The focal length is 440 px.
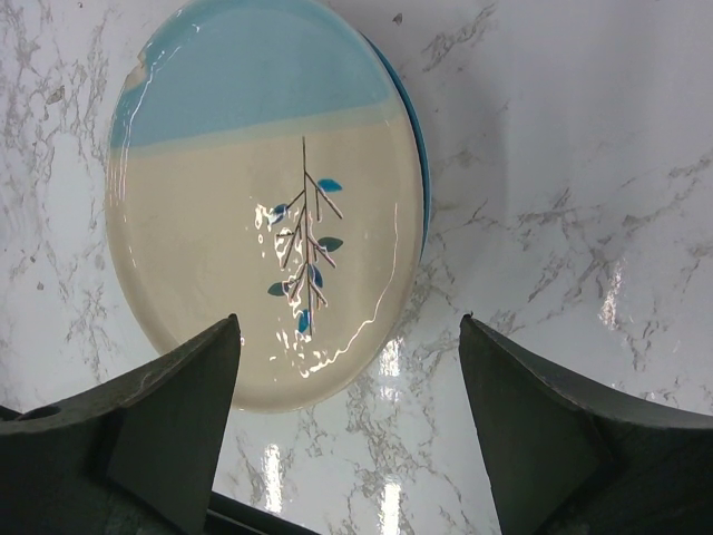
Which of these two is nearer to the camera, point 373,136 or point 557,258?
point 373,136

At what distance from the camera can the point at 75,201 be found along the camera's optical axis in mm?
349

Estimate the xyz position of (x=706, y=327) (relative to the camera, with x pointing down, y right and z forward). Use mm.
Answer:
(24, 145, 178)

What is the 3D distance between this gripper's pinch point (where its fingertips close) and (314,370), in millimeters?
67

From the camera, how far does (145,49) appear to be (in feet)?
0.757

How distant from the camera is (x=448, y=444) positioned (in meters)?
0.237

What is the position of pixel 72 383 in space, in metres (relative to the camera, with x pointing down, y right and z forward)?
(0.105, -0.255, 0.390)

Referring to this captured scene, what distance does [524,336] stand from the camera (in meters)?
0.210

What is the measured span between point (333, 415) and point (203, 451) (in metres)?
0.163

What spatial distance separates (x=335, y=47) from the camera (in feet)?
0.588

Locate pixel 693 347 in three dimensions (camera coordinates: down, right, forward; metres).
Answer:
(0.033, 0.142, 0.181)

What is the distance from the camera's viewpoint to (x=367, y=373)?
25.3 centimetres

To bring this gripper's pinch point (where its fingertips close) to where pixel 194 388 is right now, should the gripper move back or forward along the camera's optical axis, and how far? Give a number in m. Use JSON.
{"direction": "back", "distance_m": 0.043}

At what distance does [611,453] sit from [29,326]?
0.489m

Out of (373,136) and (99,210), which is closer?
(373,136)

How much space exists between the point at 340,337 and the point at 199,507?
0.099m

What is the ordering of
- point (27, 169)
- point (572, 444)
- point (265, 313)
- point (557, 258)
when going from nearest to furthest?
1. point (572, 444)
2. point (557, 258)
3. point (265, 313)
4. point (27, 169)

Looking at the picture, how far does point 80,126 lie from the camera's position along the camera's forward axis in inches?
13.05

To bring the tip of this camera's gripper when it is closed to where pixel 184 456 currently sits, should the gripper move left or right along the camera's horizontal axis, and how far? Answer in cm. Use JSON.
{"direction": "left", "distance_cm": 3.7}

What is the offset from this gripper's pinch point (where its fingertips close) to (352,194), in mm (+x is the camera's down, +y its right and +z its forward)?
(-52, 1, 38)

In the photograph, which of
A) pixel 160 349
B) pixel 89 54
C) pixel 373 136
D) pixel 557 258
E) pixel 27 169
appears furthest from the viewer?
pixel 27 169

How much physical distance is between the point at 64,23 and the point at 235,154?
0.746 ft

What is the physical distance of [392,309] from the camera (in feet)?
0.601

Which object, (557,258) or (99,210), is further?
(99,210)

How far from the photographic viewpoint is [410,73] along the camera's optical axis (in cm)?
21.5

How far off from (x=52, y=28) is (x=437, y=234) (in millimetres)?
336

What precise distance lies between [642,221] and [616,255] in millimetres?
17
